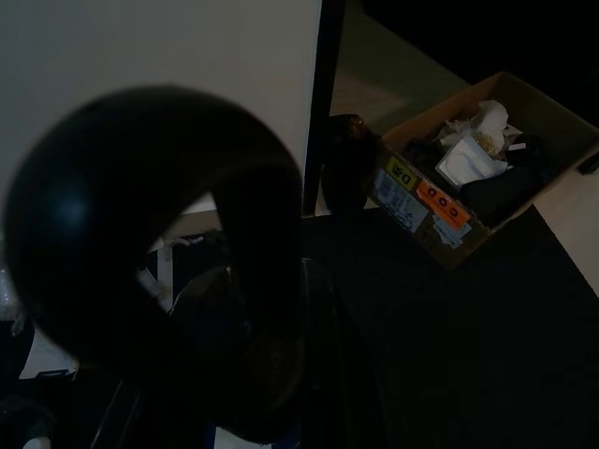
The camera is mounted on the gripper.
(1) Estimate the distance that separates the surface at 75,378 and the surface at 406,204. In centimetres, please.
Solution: ~66.3 centimetres.
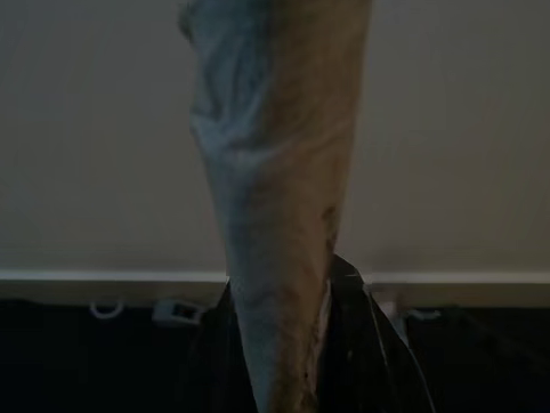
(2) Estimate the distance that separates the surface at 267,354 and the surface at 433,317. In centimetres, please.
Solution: ~79.2 centimetres.
